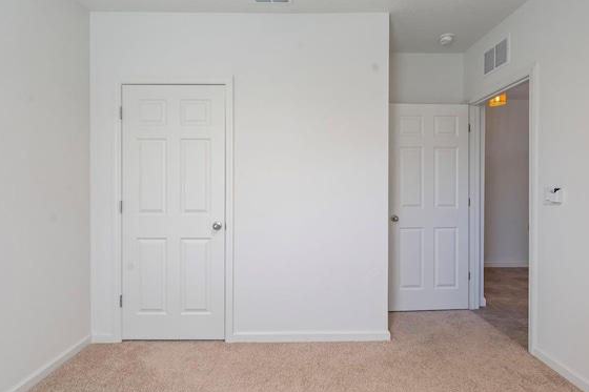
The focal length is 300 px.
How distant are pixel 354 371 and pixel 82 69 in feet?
9.80

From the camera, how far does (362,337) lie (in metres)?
2.39

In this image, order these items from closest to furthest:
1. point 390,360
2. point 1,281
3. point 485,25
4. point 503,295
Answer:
point 1,281 < point 390,360 < point 485,25 < point 503,295

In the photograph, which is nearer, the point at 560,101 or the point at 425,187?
the point at 560,101

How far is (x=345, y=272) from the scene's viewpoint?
2.43 m

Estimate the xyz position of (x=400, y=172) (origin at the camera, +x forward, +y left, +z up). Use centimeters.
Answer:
(304, -108, 23)

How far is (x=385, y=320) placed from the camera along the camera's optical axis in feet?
7.93

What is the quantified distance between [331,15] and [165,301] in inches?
105

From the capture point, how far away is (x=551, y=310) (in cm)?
201

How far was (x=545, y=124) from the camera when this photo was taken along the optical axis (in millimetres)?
2095

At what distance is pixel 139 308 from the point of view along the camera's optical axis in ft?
8.01

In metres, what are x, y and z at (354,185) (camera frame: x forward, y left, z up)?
(2.44, -0.49, 0.08)

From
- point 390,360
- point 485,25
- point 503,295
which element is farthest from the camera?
point 503,295

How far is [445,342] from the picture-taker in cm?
237

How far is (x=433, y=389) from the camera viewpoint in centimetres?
176

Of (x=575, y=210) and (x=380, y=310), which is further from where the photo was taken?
(x=380, y=310)

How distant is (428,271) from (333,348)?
138 cm

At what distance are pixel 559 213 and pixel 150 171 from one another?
2980 mm

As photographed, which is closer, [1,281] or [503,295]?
[1,281]

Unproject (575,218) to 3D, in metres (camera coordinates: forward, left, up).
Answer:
(1.84, -1.76, -0.14)

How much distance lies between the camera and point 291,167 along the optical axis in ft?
8.02

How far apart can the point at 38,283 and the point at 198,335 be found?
1.15 meters

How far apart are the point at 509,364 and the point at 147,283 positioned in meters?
2.77
